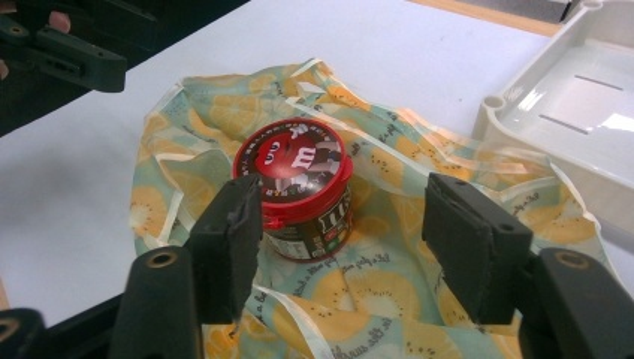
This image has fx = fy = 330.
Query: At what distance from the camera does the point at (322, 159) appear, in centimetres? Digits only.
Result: 17.7
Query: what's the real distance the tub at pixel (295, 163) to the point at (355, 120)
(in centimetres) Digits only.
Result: 7.5
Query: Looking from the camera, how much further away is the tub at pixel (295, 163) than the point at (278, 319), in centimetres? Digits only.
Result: 3.1
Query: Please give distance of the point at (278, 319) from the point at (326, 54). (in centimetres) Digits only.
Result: 30.2
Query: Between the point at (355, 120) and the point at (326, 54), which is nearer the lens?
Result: point at (355, 120)
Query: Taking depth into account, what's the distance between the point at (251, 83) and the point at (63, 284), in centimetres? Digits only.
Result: 21.7
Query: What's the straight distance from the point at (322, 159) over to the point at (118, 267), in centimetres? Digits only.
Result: 18.1
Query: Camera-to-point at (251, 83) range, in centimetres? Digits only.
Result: 29.4
